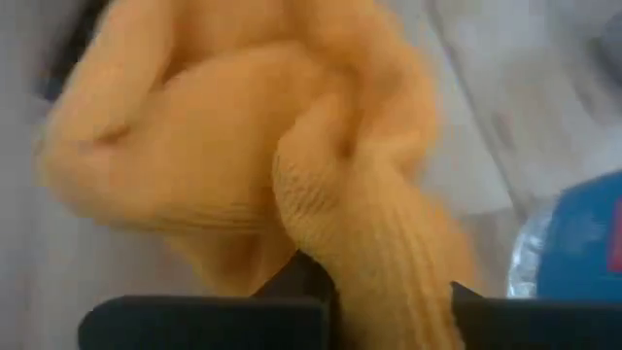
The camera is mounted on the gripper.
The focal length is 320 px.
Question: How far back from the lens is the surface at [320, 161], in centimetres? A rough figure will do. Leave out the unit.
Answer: 9

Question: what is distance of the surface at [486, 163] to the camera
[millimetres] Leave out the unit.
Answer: 174

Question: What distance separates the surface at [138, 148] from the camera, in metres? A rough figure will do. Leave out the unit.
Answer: 0.10

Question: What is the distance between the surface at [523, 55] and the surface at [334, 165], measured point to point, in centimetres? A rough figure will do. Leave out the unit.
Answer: 23

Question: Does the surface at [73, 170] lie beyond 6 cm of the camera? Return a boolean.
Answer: True

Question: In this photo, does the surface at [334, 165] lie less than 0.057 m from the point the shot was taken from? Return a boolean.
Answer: False

